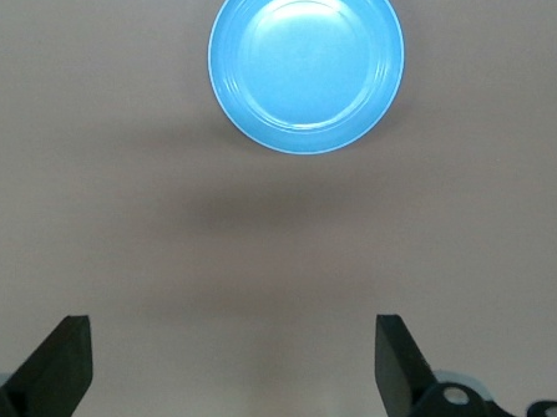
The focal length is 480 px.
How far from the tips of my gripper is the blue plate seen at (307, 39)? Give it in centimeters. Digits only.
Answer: 38.2
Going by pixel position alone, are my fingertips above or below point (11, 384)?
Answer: above
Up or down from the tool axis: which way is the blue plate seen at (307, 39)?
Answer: up
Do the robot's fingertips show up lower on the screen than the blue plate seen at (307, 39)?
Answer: yes
